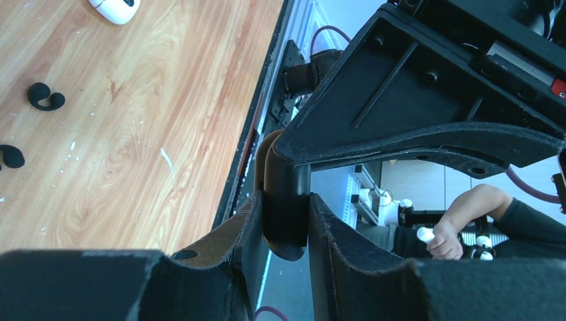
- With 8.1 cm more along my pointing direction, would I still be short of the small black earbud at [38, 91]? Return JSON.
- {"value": true}
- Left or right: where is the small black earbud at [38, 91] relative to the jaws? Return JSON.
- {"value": "left"}
